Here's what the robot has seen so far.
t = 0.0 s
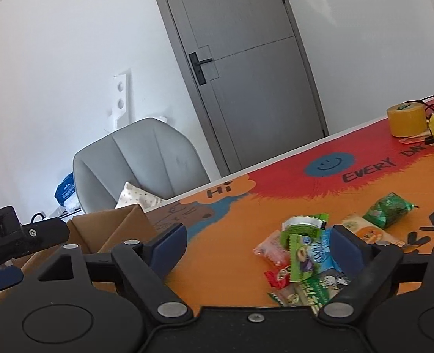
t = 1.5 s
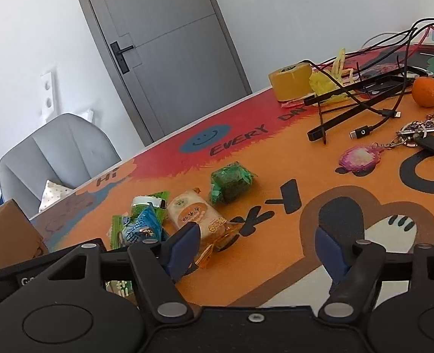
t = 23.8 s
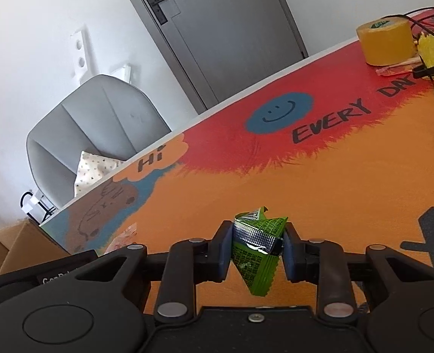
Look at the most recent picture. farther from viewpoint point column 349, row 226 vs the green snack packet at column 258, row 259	point column 349, row 226
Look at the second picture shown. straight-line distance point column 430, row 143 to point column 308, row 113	0.21 m
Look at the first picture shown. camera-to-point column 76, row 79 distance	1.76 m
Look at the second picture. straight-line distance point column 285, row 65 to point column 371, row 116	1.07 m
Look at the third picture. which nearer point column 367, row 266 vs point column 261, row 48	point column 367, row 266
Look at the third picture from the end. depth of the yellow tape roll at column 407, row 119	0.41 m
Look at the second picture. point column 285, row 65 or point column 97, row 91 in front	point column 285, row 65
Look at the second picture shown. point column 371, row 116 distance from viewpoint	0.30 m
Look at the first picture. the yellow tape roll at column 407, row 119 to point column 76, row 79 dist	1.98 m
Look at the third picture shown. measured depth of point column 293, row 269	0.09 m
